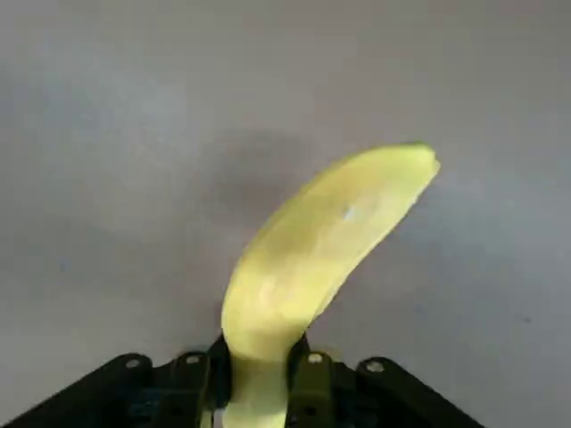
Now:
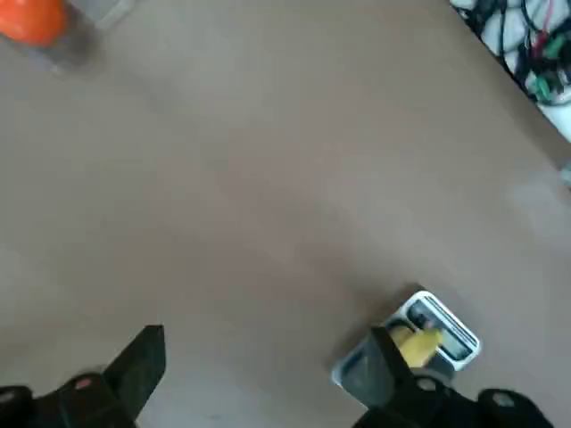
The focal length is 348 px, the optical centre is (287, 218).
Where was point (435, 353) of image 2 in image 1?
out of view
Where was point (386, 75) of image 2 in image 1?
[503, 19]
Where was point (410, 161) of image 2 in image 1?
out of view
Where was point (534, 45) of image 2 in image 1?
out of view
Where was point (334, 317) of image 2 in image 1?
out of view
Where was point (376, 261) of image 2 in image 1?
out of view
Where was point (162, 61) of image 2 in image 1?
[46, 188]
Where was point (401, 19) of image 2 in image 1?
out of view
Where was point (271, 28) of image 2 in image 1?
[236, 28]
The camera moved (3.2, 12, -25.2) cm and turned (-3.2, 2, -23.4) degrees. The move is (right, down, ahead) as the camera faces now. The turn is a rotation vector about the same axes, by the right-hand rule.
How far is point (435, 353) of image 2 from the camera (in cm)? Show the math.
Same point in image 1: out of view, so can't triangulate
Estimated depth ≈ 52.6 cm
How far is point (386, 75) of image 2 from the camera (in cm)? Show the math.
Same point in image 1: (503, 19)
Lens distortion: small
Corrected for the turn = (503, 19) rotated by (3.2, -2, 23.4) degrees = (557, 100)
Disparity in x = 557 - 386 = 171 px
Pixels from centre = 557 - 287 = 270 px
Depth = (focal length · move right - pixels from centre · move ahead) / disparity = (348 · 3.2 - 270 · (-25.2)) / 171 = (1113.6 - (-6804)) / 171 = 7917.6 / 171 = 46.3 cm
